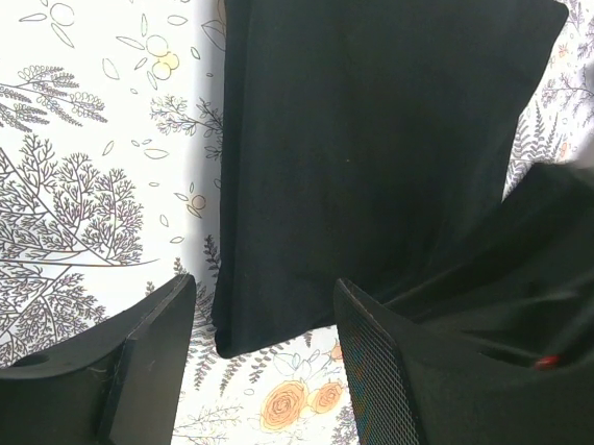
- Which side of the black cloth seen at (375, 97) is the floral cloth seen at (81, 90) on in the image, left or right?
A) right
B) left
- B)
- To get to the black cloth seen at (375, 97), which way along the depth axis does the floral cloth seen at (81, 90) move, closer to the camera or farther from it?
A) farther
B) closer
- A)
